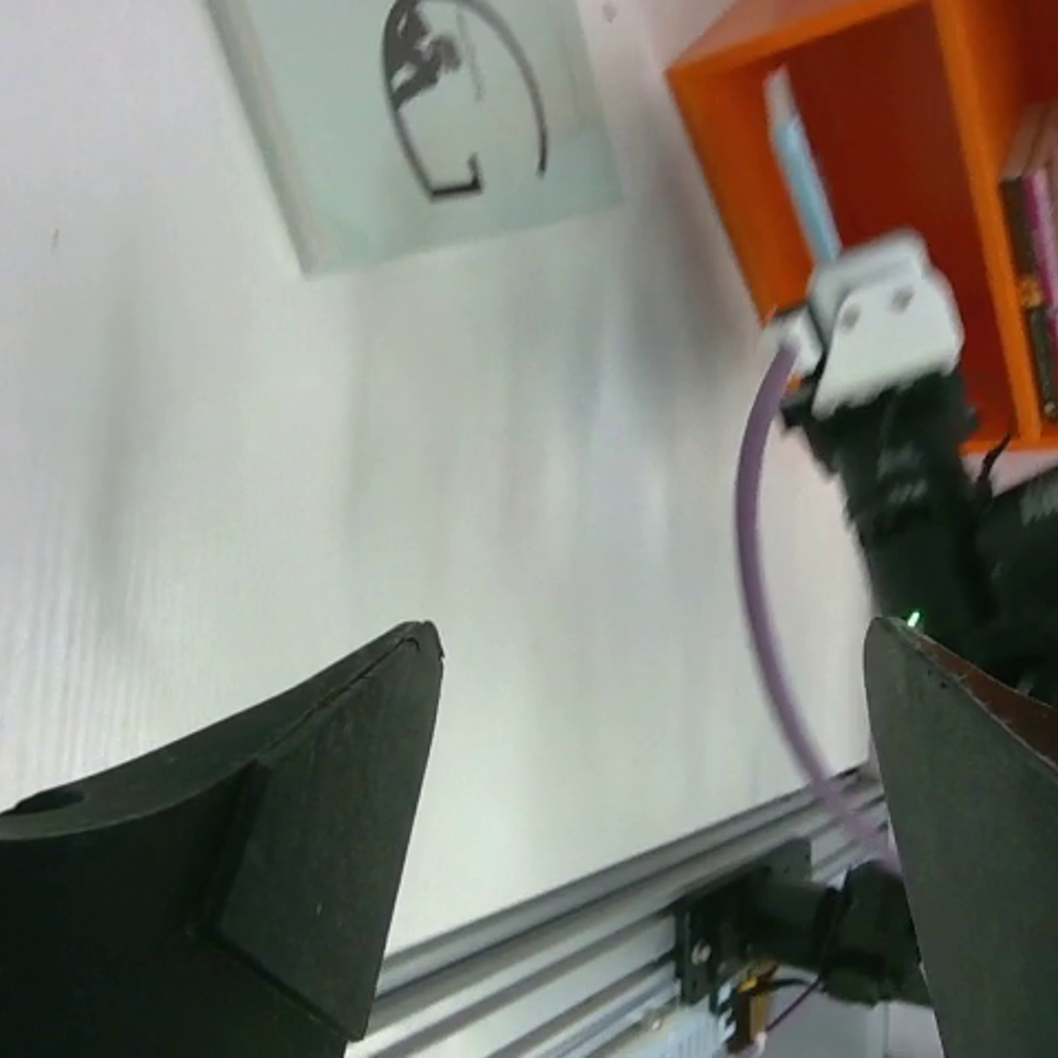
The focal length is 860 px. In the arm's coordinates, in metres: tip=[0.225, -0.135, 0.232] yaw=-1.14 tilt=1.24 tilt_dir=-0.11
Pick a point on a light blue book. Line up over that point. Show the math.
Light blue book: at (419, 122)
Spot straight below the gripper: (78, 617)
Error right in the image ~ 0.120 m
Error up in the image ~ 0.216 m
Image right, in the arm's axes = (cos(yaw), sin(yaw)) = (cos(-1.14), sin(-1.14)) = (0.418, -0.909)
Image up, in the arm's axes = (-sin(yaw), cos(yaw)) = (0.909, 0.418)
Move = error right * image right + error up * image up = 0.120 * (0.418, -0.909) + 0.216 * (0.909, 0.418) = (0.247, -0.019) m
Goal = tip + move = (0.225, -0.135) + (0.247, -0.019) = (0.472, -0.154) m
Distance to move = sqrt(0.247**2 + (-0.019)**2) = 0.248 m
Already lined up (within 0.02 m)? 0.248 >= 0.02, so no
